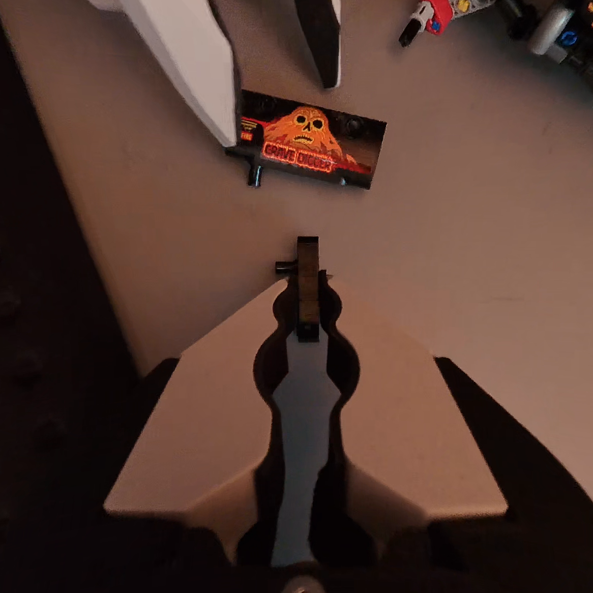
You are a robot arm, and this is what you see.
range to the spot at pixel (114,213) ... 16.5 centimeters
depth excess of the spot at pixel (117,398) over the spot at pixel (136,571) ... 8.6 centimeters
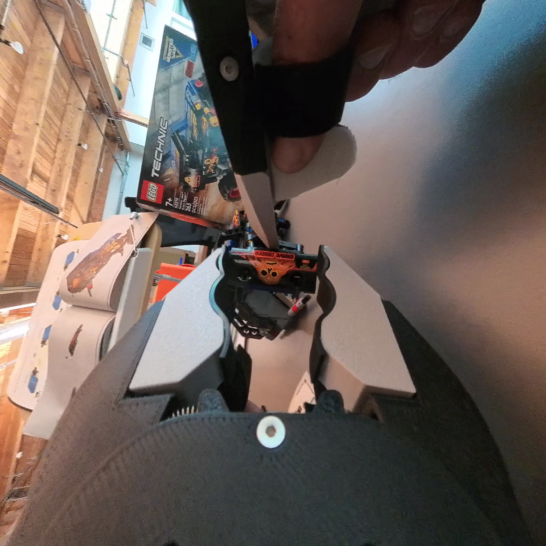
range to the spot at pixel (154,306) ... 8.8 centimeters
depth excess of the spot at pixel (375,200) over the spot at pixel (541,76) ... 6.8 centimeters
